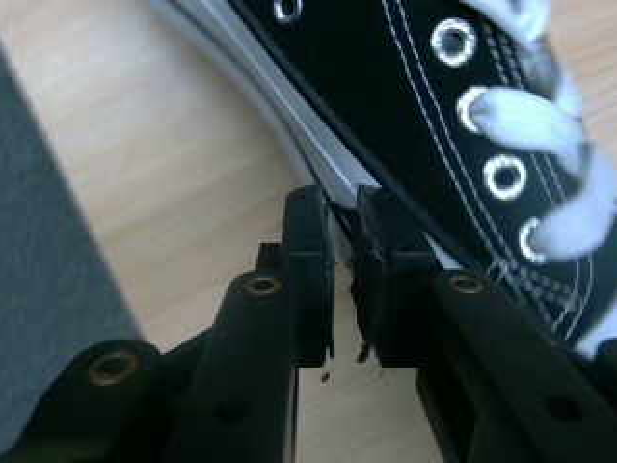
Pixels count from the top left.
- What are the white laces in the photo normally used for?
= Fastening a shoe
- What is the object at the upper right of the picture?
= A black sneaker with white laces
- how far away is the surface at (490, 43) from the camera in this shot
In centimeters, please. Roughly is fine. Number only.
= 13
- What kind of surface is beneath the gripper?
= Light wood-look surface
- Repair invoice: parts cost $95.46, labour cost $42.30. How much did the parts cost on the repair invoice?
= The parts cost $95.46.
